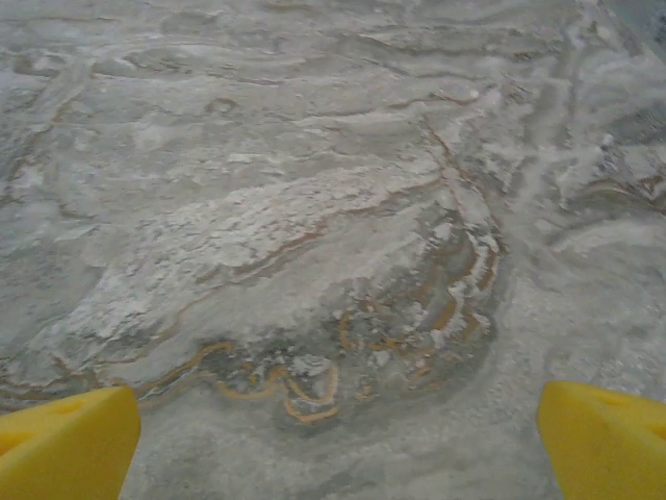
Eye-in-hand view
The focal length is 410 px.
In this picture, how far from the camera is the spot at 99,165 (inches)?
6.9 in
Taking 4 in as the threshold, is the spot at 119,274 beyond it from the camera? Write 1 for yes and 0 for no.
1
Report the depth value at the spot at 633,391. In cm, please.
12.8 cm
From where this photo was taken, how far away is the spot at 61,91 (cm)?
20.0 cm
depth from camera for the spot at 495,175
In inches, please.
6.9 in
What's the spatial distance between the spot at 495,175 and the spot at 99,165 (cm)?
17.1 cm
